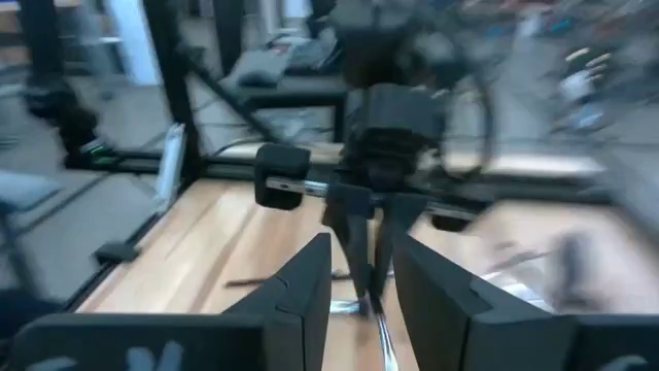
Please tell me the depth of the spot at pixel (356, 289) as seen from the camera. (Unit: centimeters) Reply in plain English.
From where the picture was taken, the spot at pixel (356, 289) is about 22.6 cm away.
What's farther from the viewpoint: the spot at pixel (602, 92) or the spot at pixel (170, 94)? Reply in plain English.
As for the spot at pixel (602, 92) and the spot at pixel (170, 94), the farther away is the spot at pixel (602, 92).
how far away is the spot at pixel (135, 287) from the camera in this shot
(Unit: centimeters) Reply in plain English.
In this image, the depth of the spot at pixel (135, 287) is roughly 40.6 cm.
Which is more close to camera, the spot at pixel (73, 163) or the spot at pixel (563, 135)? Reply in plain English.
The spot at pixel (73, 163) and the spot at pixel (563, 135) differ in depth, and the closer of them is the spot at pixel (73, 163).
